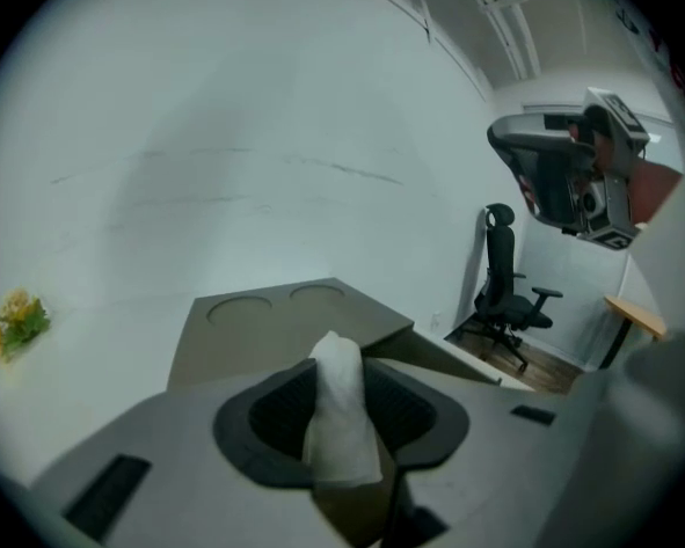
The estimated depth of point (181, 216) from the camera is 26 centimetres.
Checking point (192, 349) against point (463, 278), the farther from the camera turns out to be point (463, 278).
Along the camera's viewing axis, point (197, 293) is 31 centimetres out.
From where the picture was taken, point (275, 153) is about 33 centimetres away.
